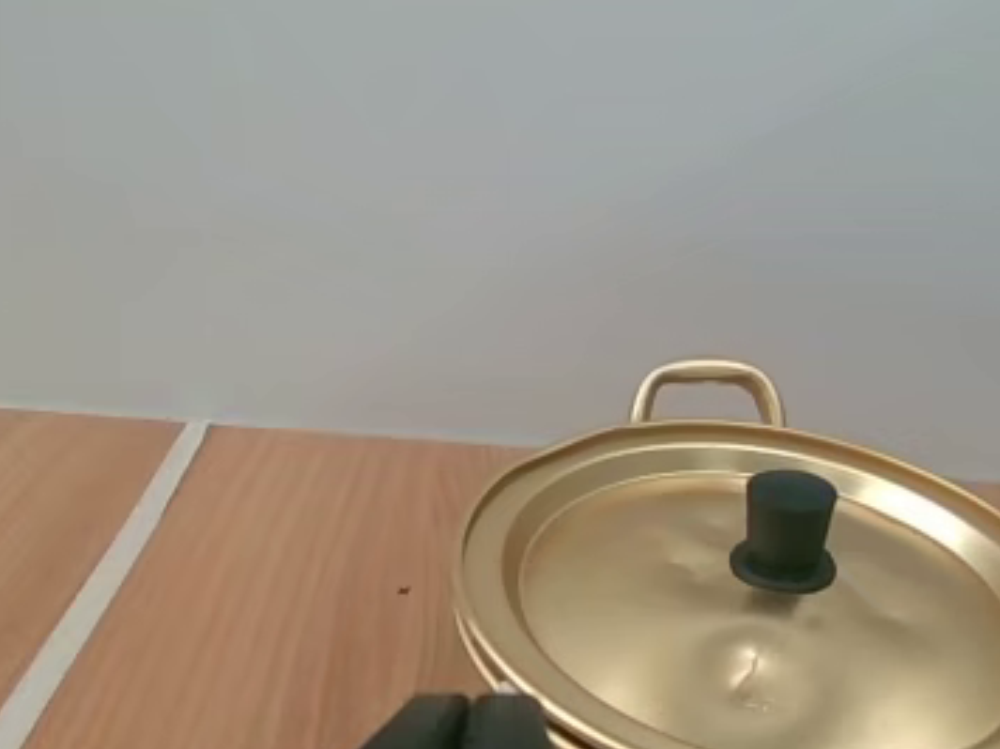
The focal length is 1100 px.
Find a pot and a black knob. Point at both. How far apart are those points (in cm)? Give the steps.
Pot: pixel (807, 668), depth ~ 25.6 cm
Black knob: pixel (781, 556), depth ~ 27.7 cm
Difference across the image ~ 2.5 cm
Depth difference = 27.7 - 25.6 = 2.1 cm
Total distance = sqrt(difference across the image**2 + depth difference**2) = sqrt(2.5**2 + 2.1**2) = 3.3 cm
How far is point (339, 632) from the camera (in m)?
0.371
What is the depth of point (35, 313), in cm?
46.6
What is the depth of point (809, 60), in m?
0.417
